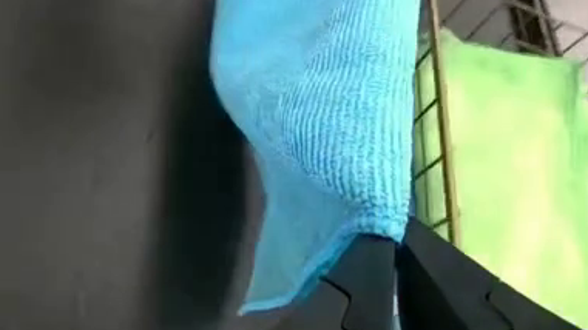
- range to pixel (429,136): 28 cm
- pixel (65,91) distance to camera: 27 cm
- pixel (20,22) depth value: 28 cm
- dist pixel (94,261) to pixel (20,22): 13 cm
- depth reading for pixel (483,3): 44 cm
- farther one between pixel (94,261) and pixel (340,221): pixel (94,261)
